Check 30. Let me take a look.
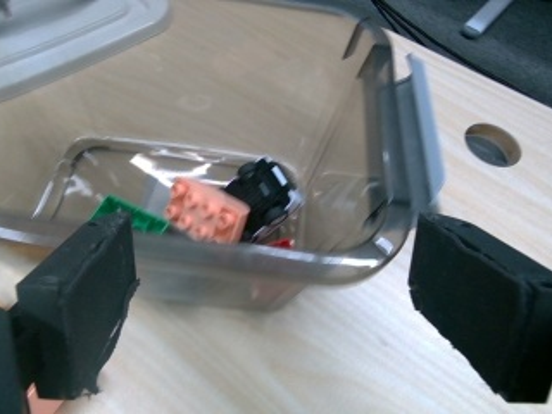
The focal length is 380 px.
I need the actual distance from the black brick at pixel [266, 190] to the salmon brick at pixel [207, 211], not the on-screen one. about 0.040 m
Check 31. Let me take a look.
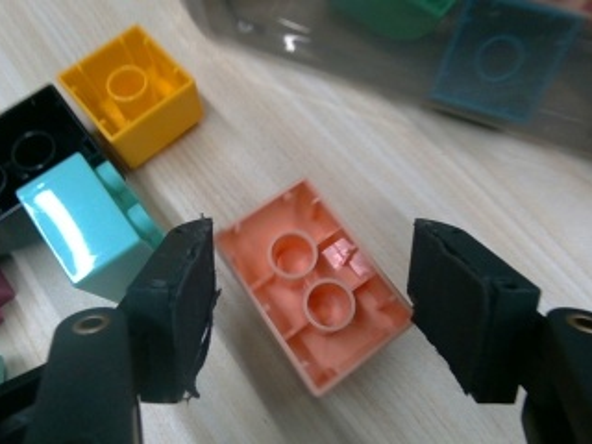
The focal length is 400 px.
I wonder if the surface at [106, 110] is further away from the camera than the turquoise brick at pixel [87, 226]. yes
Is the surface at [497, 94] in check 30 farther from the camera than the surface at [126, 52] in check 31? yes
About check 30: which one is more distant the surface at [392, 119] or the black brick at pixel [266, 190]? the black brick at pixel [266, 190]
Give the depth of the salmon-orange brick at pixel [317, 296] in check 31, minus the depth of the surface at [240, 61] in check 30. -0.254 m
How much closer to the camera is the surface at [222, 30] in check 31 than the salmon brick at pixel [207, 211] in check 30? 0.086 m
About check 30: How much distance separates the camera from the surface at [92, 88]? about 0.327 m
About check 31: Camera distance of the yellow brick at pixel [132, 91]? about 0.129 m
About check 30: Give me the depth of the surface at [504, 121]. about 0.374 m
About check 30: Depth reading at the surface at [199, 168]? about 0.297 m
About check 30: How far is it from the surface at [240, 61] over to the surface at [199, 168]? about 0.131 m
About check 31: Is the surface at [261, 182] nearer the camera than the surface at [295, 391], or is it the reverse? the surface at [295, 391]
